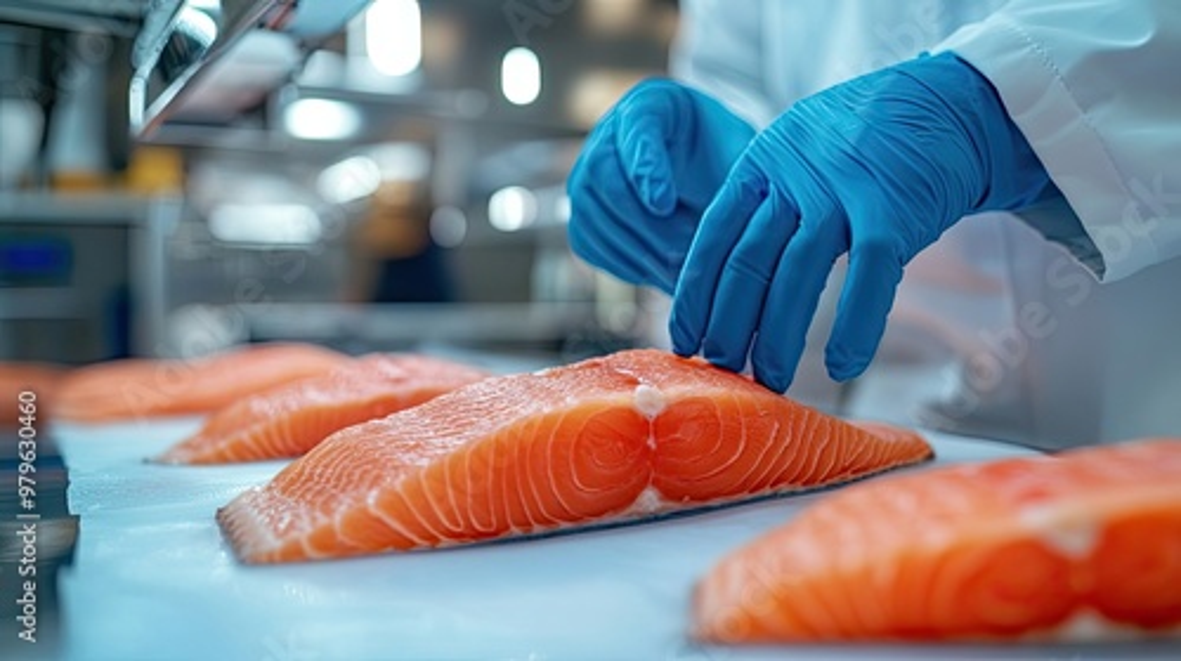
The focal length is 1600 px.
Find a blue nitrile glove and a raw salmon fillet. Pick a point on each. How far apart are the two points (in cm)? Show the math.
Blue nitrile glove: pixel (842, 206), depth: about 68.7 cm
Raw salmon fillet: pixel (551, 456), depth: about 62.5 cm
Difference across the image: about 16.1 cm
Depth difference = 68.7 - 62.5 = 6.2 cm
Straight-line distance = sqrt(difference across the image^2 + depth difference^2) = sqrt(16.1^2 + 6.2^2) = 17.3 cm
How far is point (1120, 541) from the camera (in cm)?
49.9
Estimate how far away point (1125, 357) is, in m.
0.808
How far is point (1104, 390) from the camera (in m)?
0.820
